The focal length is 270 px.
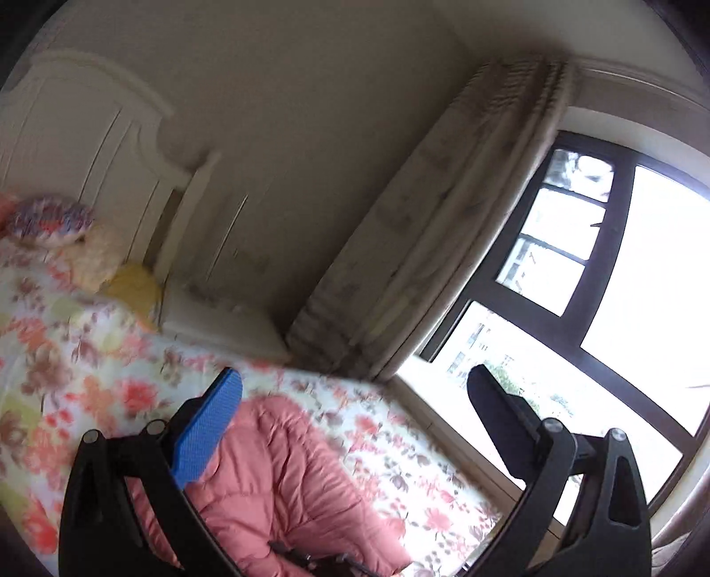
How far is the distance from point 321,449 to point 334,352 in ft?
2.619

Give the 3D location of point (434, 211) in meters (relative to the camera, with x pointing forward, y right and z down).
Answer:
(1.066, 0.324, -0.336)

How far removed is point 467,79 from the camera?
4.013 feet

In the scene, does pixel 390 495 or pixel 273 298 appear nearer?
pixel 390 495

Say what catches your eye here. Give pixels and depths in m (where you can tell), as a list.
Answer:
- floral bed [89,355]
- pink quilted jacket [284,488]: 0.234 m

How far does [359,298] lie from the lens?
115.1 cm

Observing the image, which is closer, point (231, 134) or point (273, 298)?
point (231, 134)

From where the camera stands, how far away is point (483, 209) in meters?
0.873

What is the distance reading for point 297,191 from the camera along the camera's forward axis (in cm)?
117.6

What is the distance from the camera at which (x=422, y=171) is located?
1.168m

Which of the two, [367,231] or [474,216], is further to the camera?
[367,231]

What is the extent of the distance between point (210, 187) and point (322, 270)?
706mm

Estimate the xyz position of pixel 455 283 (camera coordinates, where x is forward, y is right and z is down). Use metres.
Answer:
(0.857, 0.325, -0.031)

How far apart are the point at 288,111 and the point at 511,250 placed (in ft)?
4.022

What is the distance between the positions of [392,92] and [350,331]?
1200 mm

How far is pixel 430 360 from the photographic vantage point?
4.204 ft

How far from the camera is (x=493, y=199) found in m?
0.851

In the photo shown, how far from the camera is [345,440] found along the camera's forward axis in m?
0.536
